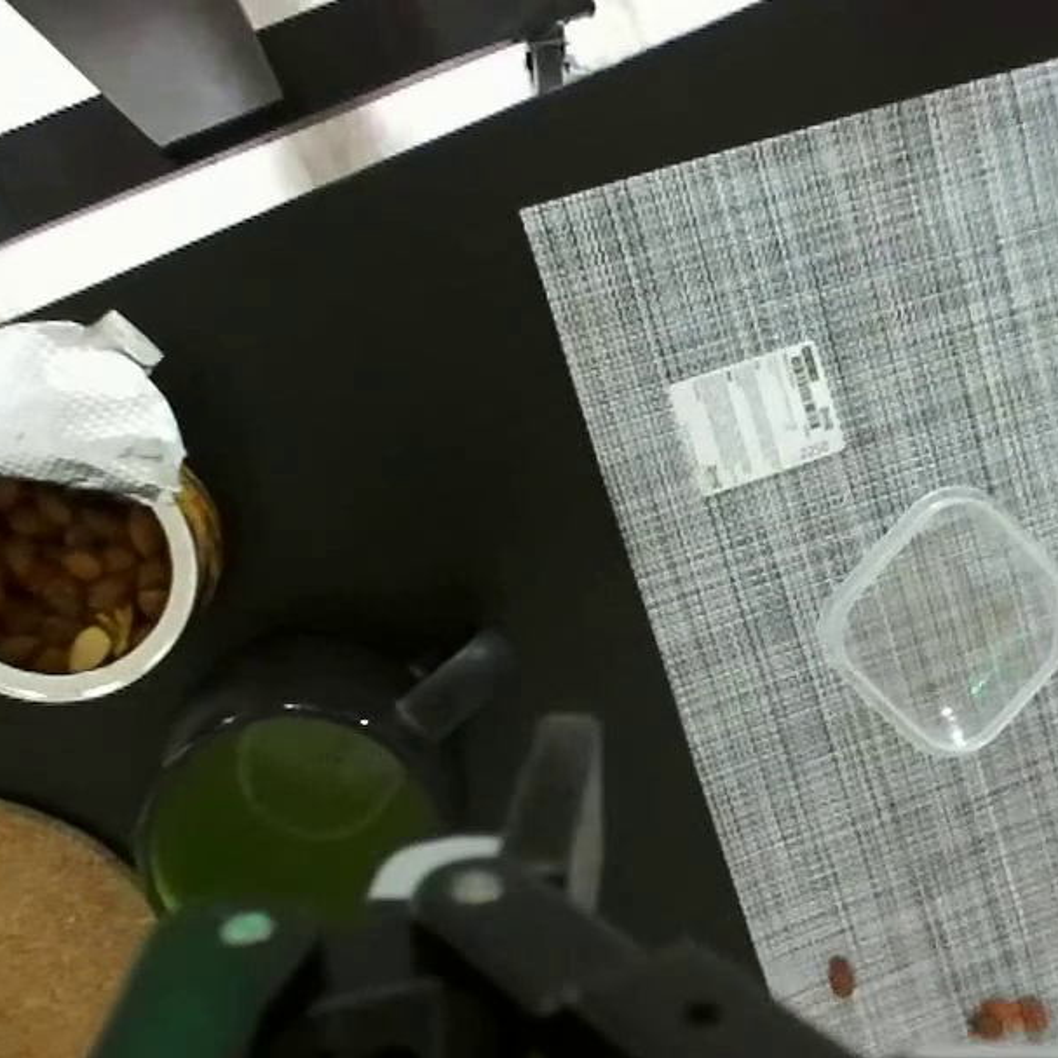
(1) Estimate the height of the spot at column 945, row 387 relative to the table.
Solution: about 0.0 cm
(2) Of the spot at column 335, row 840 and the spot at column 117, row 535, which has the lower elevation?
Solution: the spot at column 117, row 535
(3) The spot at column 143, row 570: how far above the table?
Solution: about 3.7 cm
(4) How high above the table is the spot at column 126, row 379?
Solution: about 6.9 cm
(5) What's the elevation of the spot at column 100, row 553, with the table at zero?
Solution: about 3.6 cm
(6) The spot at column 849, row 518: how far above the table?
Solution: about 0.0 cm
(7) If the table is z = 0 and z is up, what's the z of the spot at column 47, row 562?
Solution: about 3.4 cm
